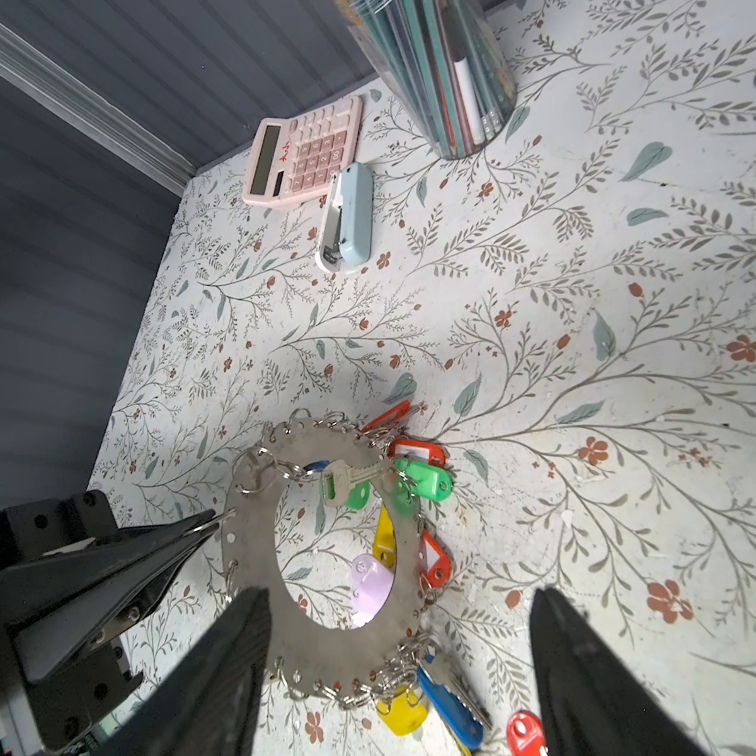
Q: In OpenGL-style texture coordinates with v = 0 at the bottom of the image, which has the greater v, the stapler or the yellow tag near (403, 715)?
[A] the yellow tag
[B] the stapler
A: [B]
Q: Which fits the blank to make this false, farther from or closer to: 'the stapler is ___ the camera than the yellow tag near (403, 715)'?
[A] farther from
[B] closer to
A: [B]
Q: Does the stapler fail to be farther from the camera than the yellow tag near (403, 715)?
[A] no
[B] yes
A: [A]
